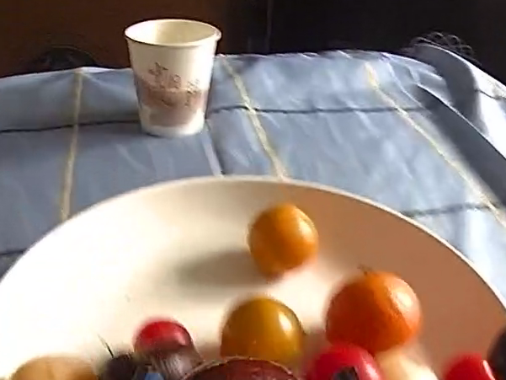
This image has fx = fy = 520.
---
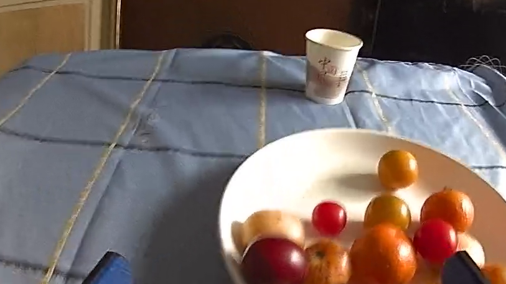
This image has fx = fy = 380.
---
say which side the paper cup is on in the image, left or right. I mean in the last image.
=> right
